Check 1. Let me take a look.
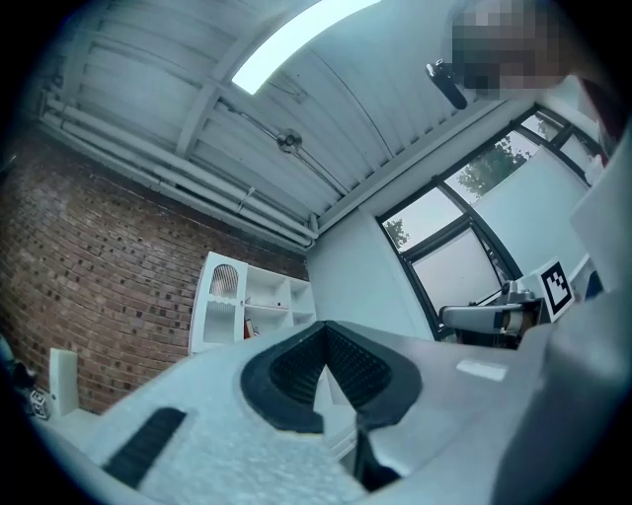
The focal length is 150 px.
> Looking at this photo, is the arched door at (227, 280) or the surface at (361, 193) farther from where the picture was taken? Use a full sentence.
Seen from the camera, of the arched door at (227, 280) and the surface at (361, 193) the further one is the surface at (361, 193).
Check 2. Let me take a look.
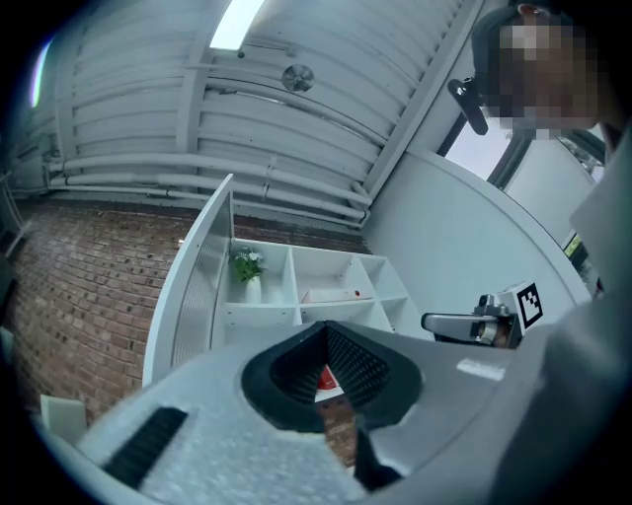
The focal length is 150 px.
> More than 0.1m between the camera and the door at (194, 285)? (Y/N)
Y
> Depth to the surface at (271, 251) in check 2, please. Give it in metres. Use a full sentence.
The distance from the camera to the surface at (271, 251) in check 2 comes out to 0.72m.
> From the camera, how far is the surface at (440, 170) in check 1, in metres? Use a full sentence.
The range from the camera to the surface at (440, 170) in check 1 is 1.44m.
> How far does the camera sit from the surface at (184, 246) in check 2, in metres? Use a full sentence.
The surface at (184, 246) in check 2 appears at a camera distance of 0.21m.
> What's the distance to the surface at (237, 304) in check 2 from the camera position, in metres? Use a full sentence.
The distance from the camera to the surface at (237, 304) in check 2 is 0.46m.
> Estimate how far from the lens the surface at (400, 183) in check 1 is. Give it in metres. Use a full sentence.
The picture puts the surface at (400, 183) in check 1 at a depth of 1.61m.
